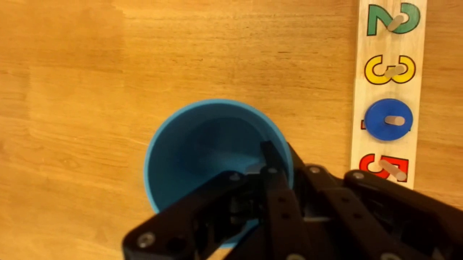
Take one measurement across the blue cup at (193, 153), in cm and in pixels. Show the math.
Actual size ≈ 7.8 cm
Opposite edges: (144, 163), (283, 137)
Size in pixels = √((283 - 144)² + (163 - 137)²) = 141 px
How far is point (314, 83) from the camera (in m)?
0.268
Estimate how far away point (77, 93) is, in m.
0.356
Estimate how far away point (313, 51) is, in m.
0.267
